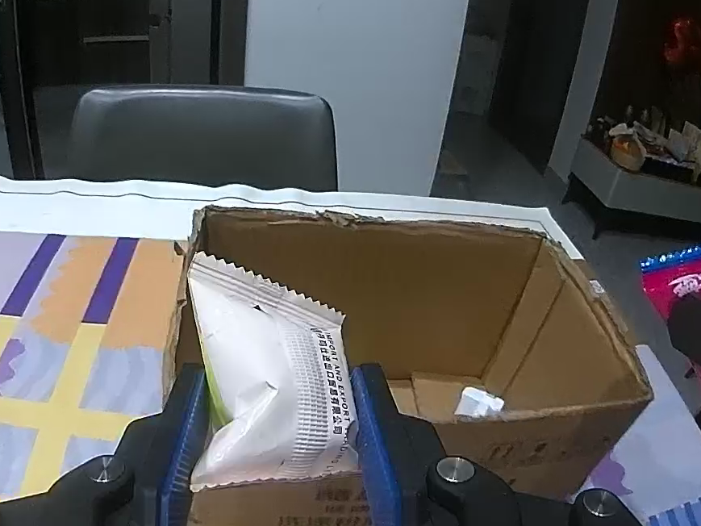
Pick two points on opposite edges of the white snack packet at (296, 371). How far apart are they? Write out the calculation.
Real size ≈ 3.0 cm
Edge pixels: (208, 374), (347, 370)
Size in the image = √((347 − 208)² + (374 − 370)²) = 139 px
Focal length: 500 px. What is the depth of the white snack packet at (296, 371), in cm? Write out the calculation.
Distance = focal length × real size / size in the image = 500 × 3.0 / 139 = 10.8 cm
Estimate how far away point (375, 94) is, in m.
1.308
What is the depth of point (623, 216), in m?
2.027
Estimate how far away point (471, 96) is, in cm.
322.0
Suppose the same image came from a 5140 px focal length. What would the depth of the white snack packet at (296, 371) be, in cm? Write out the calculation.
Distance = focal length × real size / size in the image = 5140 × 3.0 / 139 = 110.9 cm
